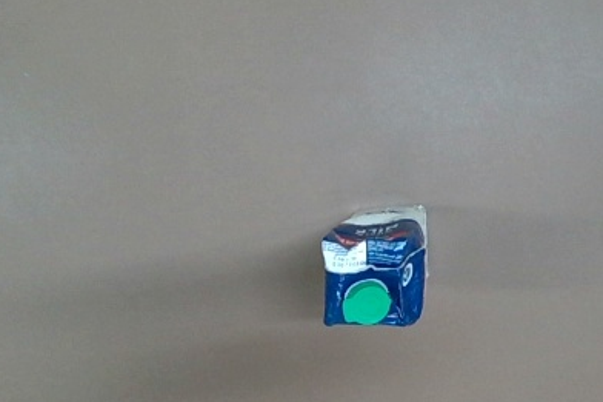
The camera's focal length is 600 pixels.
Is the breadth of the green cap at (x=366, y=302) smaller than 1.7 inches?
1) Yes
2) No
1) Yes

